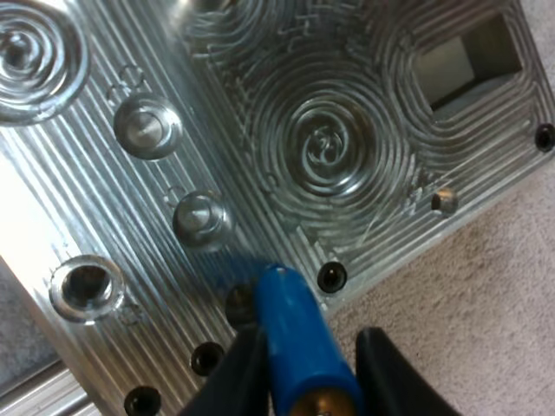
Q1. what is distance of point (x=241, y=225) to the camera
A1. 157 millimeters.

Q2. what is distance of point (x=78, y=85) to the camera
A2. 139 millimeters.

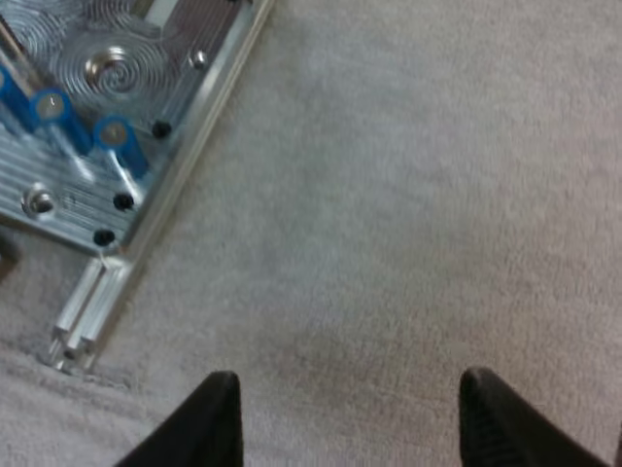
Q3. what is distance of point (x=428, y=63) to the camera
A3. 426 millimeters.

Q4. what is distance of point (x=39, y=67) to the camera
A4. 324 millimeters.

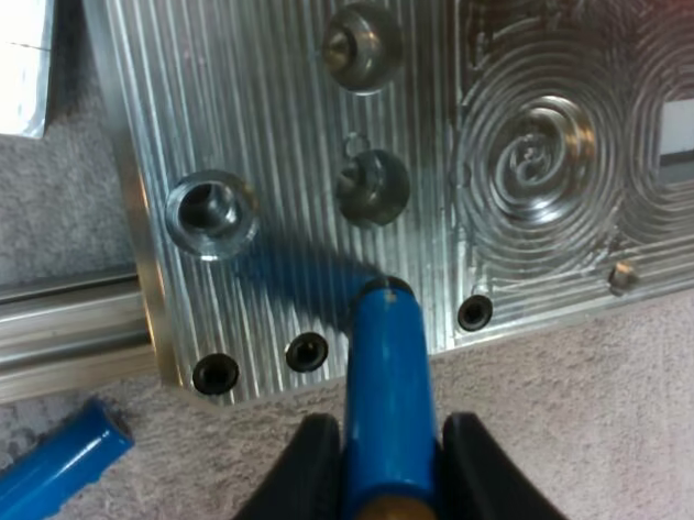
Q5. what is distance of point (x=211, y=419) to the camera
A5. 222 millimeters.

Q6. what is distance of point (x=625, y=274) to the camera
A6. 189 millimeters.

